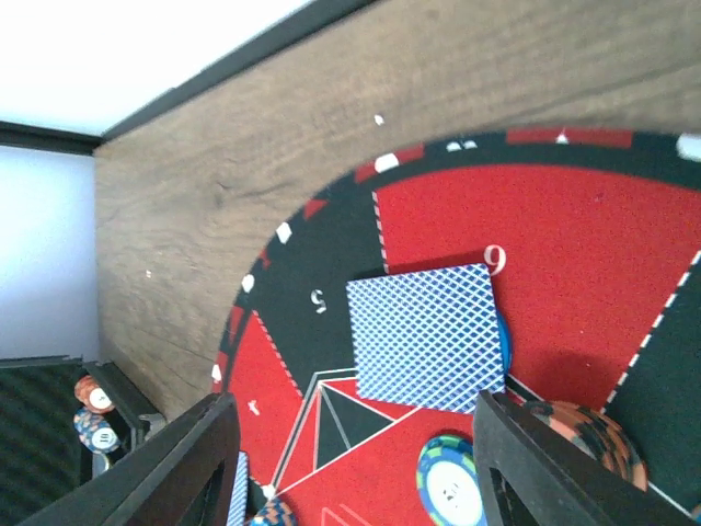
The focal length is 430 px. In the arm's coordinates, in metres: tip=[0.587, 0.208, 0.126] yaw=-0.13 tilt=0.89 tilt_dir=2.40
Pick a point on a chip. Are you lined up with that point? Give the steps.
Chip: at (446, 473)
Spot straight below the gripper: (537, 357)
Error right in the picture ~ -0.039 m
Error up in the picture ~ -0.057 m
Picture right, in the arm's axes = (cos(yaw), sin(yaw)) = (cos(-0.13), sin(-0.13)) = (0.992, -0.130)
Picture up, in the arm's axes = (-sin(yaw), cos(yaw)) = (0.130, 0.992)
Move = error right * picture right + error up * picture up = -0.039 * (0.992, -0.130) + (-0.057) * (0.130, 0.992) = (-0.046, -0.051) m
New position = tip + move = (0.587, 0.208) + (-0.046, -0.051) = (0.541, 0.157) m
Length of the move = sqrt((-0.046)**2 + (-0.051)**2) = 0.069 m
Lined up (within 0.02 m)? 0.069 >= 0.02, so no
